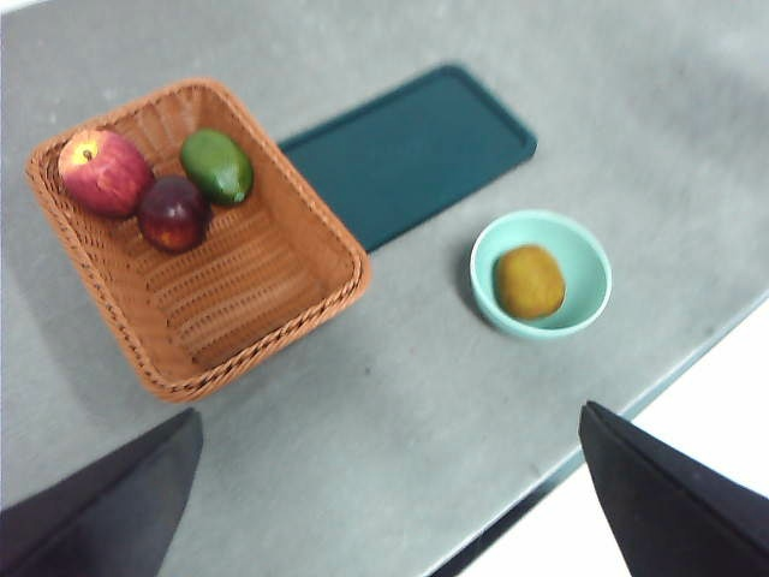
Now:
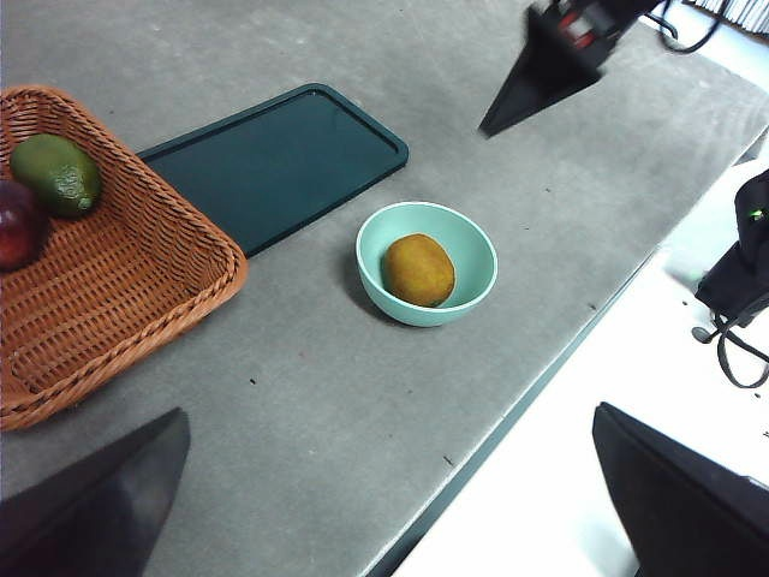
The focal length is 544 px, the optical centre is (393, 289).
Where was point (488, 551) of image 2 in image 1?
[560, 558]
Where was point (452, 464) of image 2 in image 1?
[538, 473]
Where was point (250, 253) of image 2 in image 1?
[373, 246]
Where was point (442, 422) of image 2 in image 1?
[534, 433]
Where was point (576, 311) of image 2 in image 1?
[690, 334]
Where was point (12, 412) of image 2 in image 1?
[182, 390]
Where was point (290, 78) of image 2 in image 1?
[426, 55]
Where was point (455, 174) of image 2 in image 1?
[583, 171]
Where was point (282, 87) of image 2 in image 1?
[418, 66]
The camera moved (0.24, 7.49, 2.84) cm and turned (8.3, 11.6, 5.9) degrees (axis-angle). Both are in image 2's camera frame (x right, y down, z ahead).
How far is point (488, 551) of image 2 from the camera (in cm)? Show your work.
Same point in image 1: (560, 558)
Lens distortion: small
Without the rotation = (560, 558) rotated by (-8.3, -11.6, -5.9) degrees = (485, 634)
Shift in y = 634 - 551 = 83 px
Pixels from centre = 634 - 289 = 345 px
Depth = (focal length * move down - pixels from centre * move ahead) / shift = (544 * 7.49 - 345 * 2.84) / 83 = (4074.56 - 979.8) / 83 = 3094.76 / 83 = 37.3 cm
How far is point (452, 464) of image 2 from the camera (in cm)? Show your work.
Same point in image 1: (538, 473)
Lens distortion: small
Without the rotation = (538, 473) rotated by (-8.3, -11.6, -5.9) degrees = (452, 546)
Shift in y = 546 - 464 = 82 px
Pixels from centre = 546 - 289 = 257 px
Depth = (focal length * move down - pixels from centre * move ahead) / shift = (544 * 7.49 - 257 * 2.84) / 82 = (4074.56 - 729.88) / 82 = 3344.68 / 82 = 40.8 cm
